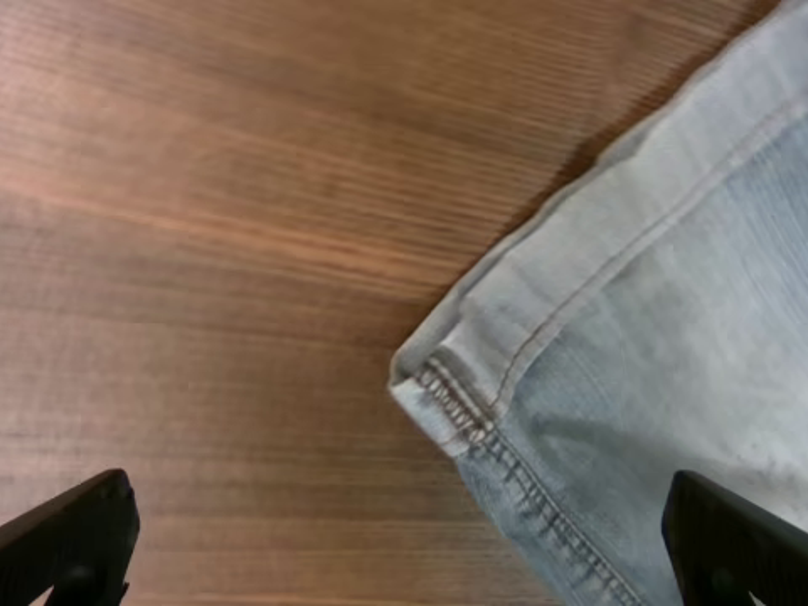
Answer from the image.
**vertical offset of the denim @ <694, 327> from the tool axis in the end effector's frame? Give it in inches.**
It's 0.9 in down.

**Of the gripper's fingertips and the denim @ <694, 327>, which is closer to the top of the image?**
The denim @ <694, 327> is closer to the top edge than the gripper's fingertips.

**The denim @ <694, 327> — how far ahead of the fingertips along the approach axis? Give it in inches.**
4.2 in.

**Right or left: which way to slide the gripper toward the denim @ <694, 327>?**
That's right.

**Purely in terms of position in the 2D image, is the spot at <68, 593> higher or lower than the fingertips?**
The spot at <68, 593> is lower in the 2D image.

